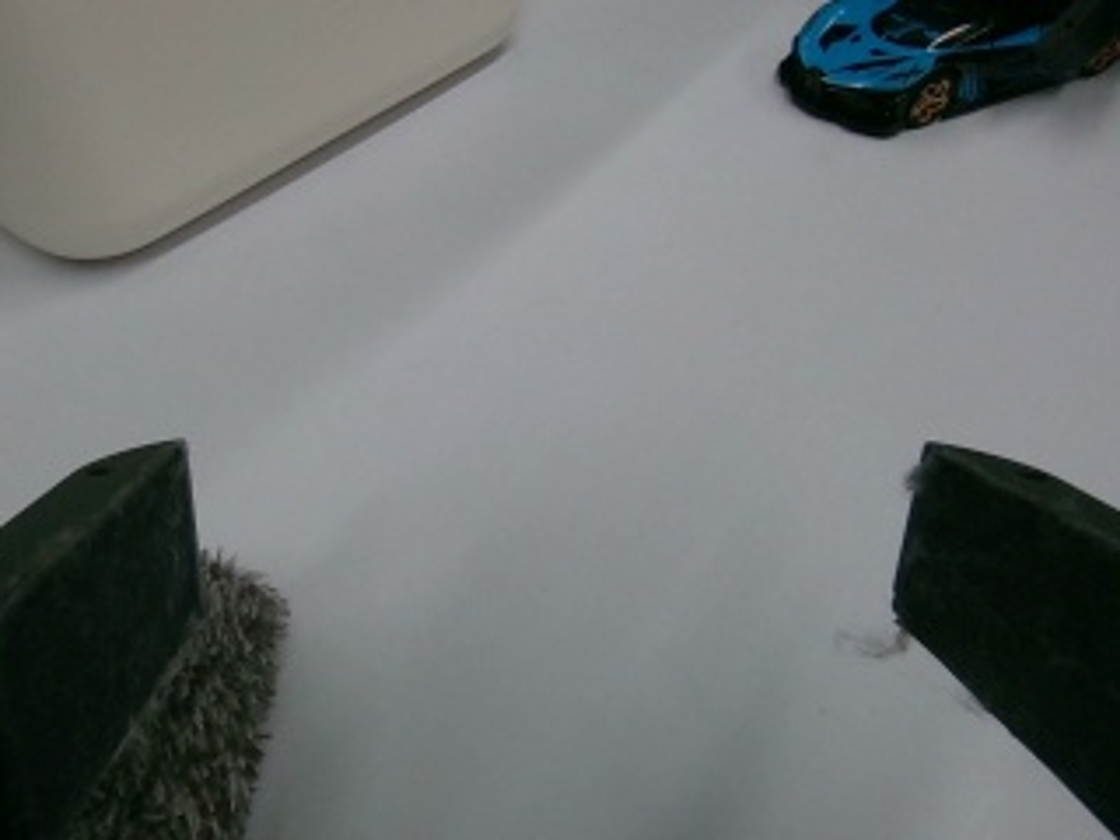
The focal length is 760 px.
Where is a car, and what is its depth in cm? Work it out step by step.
Position in the image: (894, 64)
Edge pixels: (778, 68), (1107, 68)
Size in the image = 1107 - 778 = 329 px
Real size: about 13.4 cm
Distance from the camera = focal length * real size / size in the image = 760 * 13.4 / 329 = 31.0 cm
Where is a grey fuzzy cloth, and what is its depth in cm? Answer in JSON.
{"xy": [173, 792], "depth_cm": 13.9}
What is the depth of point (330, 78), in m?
0.279
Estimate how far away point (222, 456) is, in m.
0.206
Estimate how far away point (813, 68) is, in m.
0.302
